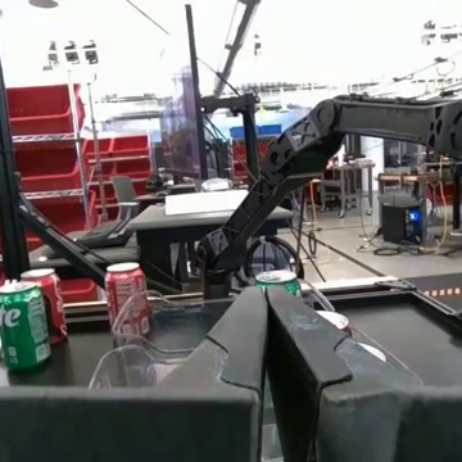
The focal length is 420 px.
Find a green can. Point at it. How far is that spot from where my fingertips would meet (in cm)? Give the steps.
Where the fingertips would meet: at (261, 304), depth: about 10.9 cm
Green can: at (19, 299), depth: about 61.5 cm
Ahead = object depth - fingertip depth = 61.5 - 10.9 = 50.6 cm
Right of the fingertips: about -31.2 cm
Down from the fingertips: about 8.0 cm
Straight-line distance = sqrt(ahead^2 + right^2 + down^2) = sqrt(50.6^2 + (-31.2)^2 + 8.0^2) = 60.0 cm
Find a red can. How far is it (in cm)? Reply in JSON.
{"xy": [42, 276], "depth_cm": 69.1}
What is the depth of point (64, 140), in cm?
244.9
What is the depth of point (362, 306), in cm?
79.1
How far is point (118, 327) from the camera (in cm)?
69.1
